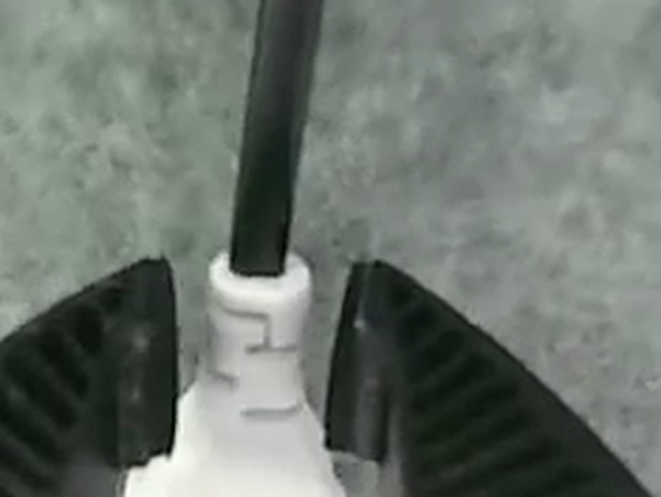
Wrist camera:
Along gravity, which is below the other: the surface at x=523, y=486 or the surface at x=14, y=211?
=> The surface at x=14, y=211
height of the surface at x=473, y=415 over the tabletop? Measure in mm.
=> Around 28 mm
